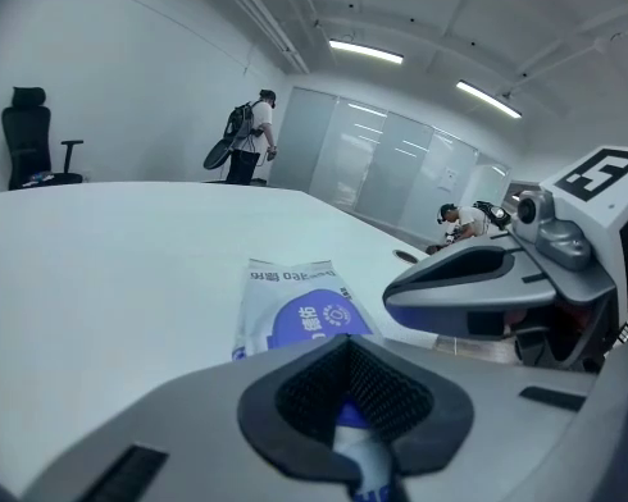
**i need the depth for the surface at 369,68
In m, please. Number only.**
2.971

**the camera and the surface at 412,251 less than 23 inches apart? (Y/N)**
Y

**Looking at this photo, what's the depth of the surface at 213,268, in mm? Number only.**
205

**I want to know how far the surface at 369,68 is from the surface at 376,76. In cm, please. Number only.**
23.0

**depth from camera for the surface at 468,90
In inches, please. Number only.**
74.9

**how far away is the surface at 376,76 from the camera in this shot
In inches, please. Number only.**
118.2

